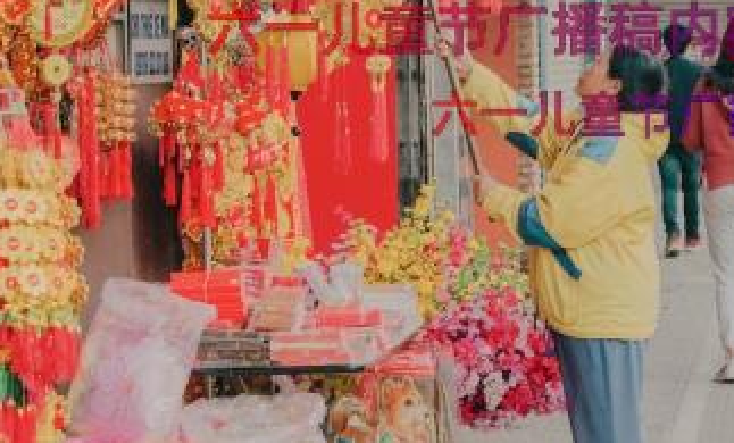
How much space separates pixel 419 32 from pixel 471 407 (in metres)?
2.47

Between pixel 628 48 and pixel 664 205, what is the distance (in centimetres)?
1172

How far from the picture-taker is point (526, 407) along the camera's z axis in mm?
7899

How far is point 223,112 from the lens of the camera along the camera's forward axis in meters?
8.60

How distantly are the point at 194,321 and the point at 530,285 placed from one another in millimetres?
1683

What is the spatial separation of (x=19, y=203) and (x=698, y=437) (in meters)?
5.83

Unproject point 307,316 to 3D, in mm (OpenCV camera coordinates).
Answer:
(-194, 316, 7201)

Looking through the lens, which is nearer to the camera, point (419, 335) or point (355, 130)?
point (419, 335)

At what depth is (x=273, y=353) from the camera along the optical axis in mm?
6841

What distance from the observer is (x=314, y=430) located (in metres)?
6.38

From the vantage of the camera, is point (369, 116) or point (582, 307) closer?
point (582, 307)

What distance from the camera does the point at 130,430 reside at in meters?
6.24

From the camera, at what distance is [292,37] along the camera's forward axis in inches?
345

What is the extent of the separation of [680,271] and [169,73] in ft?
32.1

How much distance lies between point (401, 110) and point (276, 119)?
5.73 meters

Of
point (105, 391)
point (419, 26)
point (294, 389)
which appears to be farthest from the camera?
point (419, 26)

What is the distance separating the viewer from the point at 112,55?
813 centimetres

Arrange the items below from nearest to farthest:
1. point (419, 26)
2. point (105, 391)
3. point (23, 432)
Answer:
point (23, 432) → point (105, 391) → point (419, 26)

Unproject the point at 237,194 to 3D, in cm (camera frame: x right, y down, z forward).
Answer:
(-52, -11, 871)

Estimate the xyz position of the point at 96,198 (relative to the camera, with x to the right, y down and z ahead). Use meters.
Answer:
(-0.97, -0.08, 7.89)

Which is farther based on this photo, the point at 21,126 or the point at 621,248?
the point at 621,248

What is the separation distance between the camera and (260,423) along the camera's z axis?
20.9ft

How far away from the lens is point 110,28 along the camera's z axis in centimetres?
815
